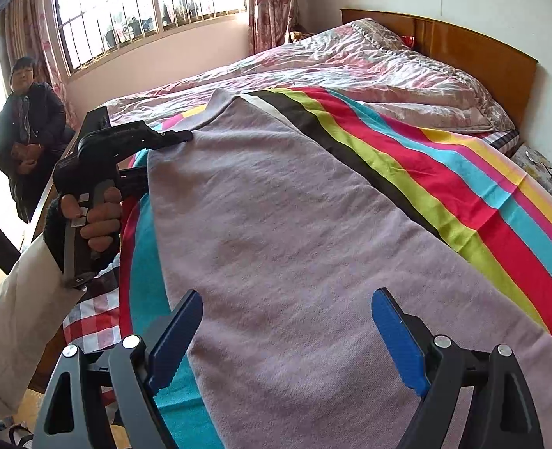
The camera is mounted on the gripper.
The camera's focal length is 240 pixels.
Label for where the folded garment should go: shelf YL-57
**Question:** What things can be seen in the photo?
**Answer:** Mauve garment, multicolored cover, rumpled bedding, headboard, window, curtains, seated person, hand-held gripper

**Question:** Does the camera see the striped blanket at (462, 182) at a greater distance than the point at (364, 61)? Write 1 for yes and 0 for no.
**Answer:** 0

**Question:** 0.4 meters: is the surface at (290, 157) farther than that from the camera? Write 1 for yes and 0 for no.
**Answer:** 0

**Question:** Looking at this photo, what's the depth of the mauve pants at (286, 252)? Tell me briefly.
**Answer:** It's roughly 0.19 meters from the lens.

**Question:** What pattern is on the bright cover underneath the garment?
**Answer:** It has wide stripes in colors such as red, turquoise, yellow-green and black.

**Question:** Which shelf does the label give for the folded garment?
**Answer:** The label gives shelf YL-57.

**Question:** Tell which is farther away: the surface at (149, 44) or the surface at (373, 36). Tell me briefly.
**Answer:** I think the surface at (149, 44).

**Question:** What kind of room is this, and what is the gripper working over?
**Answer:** It is a bedroom, and the gripper is working over a bed.

